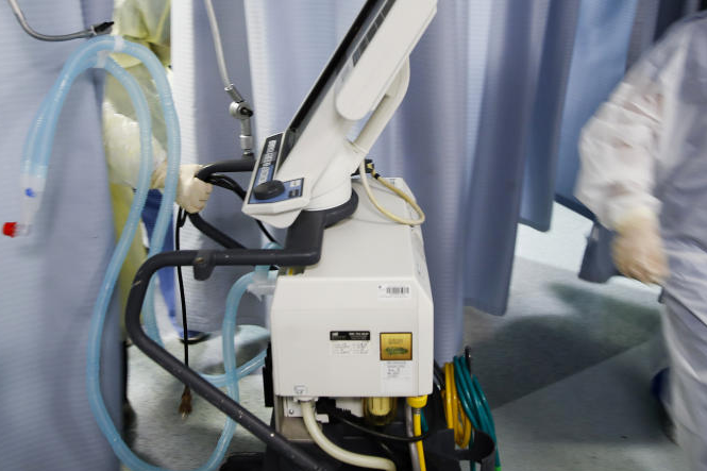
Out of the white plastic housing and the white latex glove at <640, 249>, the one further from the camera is the white latex glove.
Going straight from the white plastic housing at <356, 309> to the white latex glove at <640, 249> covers sixty-two centimetres.
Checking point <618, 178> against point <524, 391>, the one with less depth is point <618, 178>.
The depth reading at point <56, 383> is one hundred forty-one centimetres.
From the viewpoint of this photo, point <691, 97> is one hundred forty-nine centimetres away.
